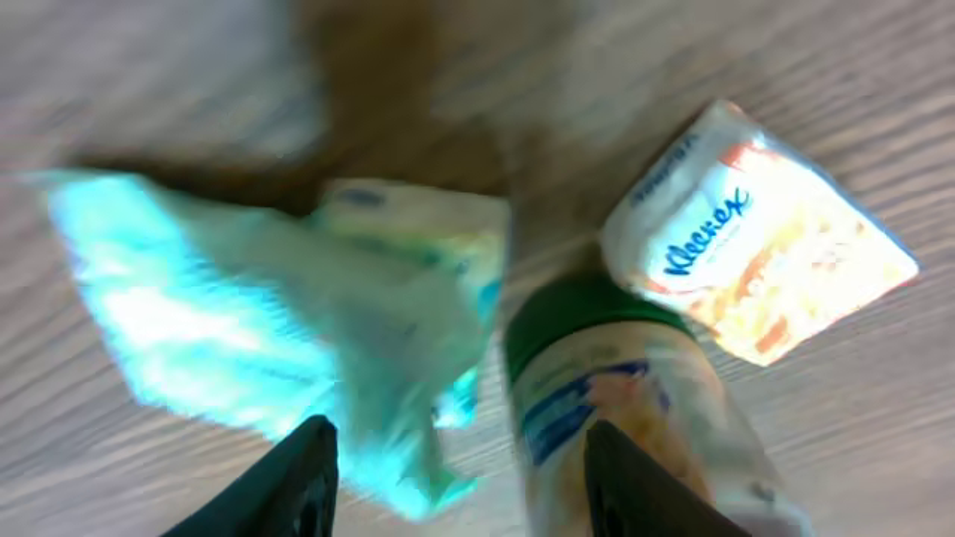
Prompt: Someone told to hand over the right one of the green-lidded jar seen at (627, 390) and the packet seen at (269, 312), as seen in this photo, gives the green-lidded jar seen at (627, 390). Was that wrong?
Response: no

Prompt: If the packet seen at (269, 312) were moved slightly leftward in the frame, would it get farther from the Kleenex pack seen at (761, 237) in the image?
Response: yes

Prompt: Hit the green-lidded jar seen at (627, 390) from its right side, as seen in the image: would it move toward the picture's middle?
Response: yes

